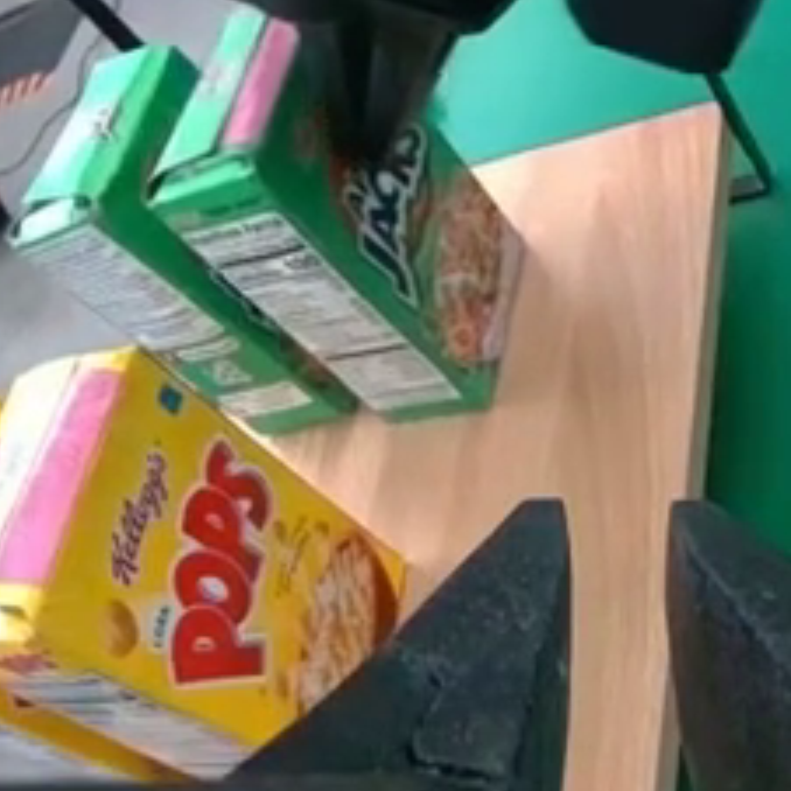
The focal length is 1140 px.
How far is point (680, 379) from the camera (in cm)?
33.9
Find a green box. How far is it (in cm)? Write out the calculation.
Position in the image: (369, 250)
Endpoints: (203, 83), (499, 349)
Size in the image = √((499 - 203)² + (349 - 83)²) = 398 px
Actual size ≈ 12.6 cm
Distance = focal length × actual size / size in the image = 1140 × 12.6 / 398 = 36.1 cm
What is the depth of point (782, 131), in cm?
43.9
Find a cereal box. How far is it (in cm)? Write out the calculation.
Position in the image: (166, 596)
Endpoints: (104, 728), (237, 431)
Size in the image = √((237 - 104)² + (728 - 431)²) = 325 px
Actual size ≈ 7.7 cm
Distance = focal length × actual size / size in the image = 1140 × 7.7 / 325 = 27.0 cm
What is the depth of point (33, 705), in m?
0.279
